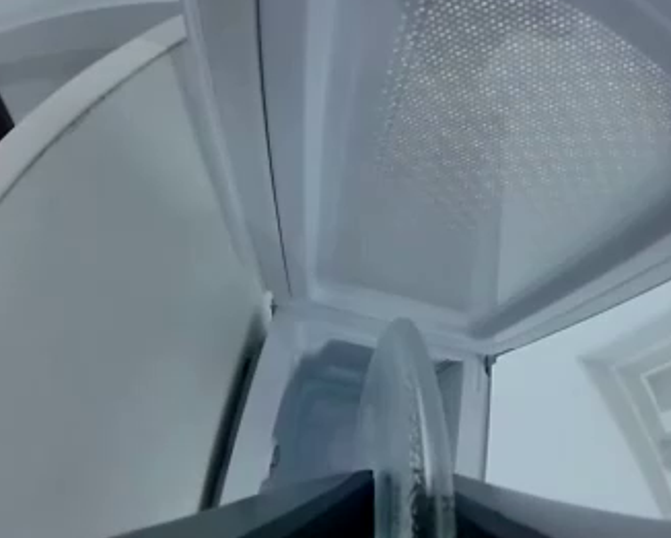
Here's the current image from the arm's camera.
1. How far is pixel column 632, row 398 from me, looking through this camera?
1) 66.8cm 2) 24.6cm 3) 40.5cm 4) 110.2cm
1
2. How far back from the lens is pixel column 542, row 54?
1) 10.4cm 2) 7.3cm 3) 14.8cm 4) 21.0cm
2
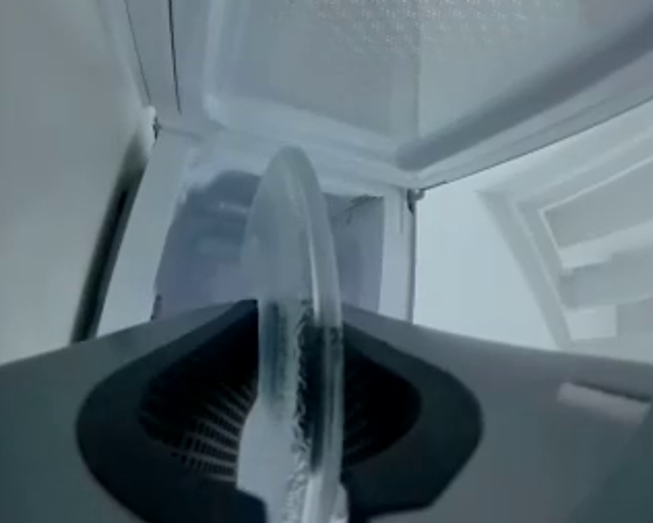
3. How far is pixel column 145, row 346 from me, looking through this camera?
1) 8.0cm 2) 13.7cm
1
4. How far back from the lens is pixel column 178, row 149?
1) 20.9cm 2) 33.2cm
1
